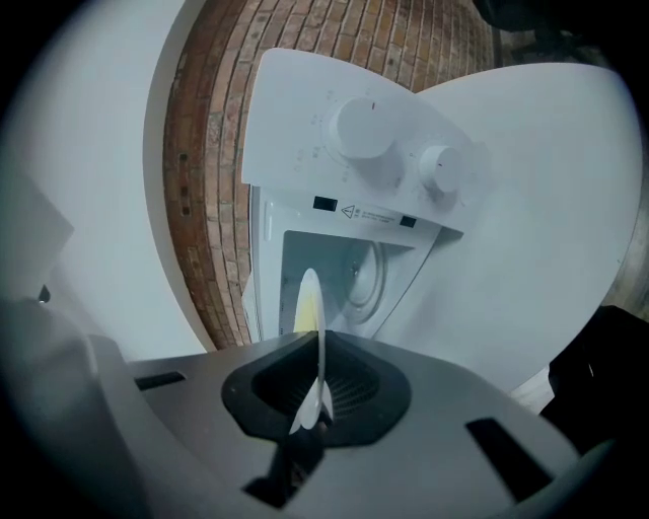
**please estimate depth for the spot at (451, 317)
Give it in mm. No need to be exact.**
Approx. 171 mm

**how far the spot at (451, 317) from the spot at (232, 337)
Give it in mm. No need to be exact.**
Approx. 1187 mm

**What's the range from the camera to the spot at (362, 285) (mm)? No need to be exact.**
Approx. 344 mm

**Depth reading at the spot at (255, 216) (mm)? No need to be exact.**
Approx. 138 mm

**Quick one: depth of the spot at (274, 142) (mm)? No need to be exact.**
Approx. 81 mm

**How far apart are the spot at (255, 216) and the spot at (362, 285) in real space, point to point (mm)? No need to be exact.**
Approx. 277 mm

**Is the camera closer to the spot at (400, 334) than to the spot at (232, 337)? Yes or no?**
Yes

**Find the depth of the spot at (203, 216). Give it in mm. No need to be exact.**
Approx. 478 mm

